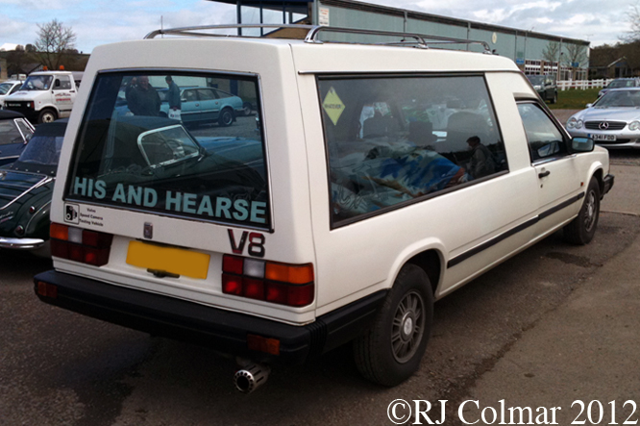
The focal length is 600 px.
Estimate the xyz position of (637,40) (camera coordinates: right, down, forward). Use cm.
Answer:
(2106, -1140, 3994)

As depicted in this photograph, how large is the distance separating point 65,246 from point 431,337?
2.35 metres

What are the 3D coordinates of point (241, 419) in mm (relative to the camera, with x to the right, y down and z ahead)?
(-397, 1046, 3051)

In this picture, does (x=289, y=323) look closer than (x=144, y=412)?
Yes

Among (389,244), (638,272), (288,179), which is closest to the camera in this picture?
(288,179)

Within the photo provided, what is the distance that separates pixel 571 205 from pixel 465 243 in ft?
7.02

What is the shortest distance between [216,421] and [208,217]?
105 cm

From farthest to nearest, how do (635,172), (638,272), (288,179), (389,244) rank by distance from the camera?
1. (635,172)
2. (638,272)
3. (389,244)
4. (288,179)

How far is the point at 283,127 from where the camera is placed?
2580mm

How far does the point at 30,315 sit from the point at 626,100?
14.1 meters

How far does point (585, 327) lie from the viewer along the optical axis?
13.6 ft

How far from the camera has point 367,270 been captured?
2.90m

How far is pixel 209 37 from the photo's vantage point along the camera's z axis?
9.87 ft

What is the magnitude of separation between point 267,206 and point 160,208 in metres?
0.64

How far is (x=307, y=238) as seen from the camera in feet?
8.56

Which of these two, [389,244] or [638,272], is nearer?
[389,244]

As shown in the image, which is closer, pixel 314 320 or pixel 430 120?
pixel 314 320

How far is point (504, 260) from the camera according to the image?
447 centimetres

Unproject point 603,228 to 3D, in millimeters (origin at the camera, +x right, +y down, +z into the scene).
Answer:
(3197, 174, 6805)

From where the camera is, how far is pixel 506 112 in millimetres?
4305

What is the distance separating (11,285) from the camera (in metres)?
5.23

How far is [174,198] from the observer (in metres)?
2.91

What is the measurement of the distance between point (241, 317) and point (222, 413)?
696 mm
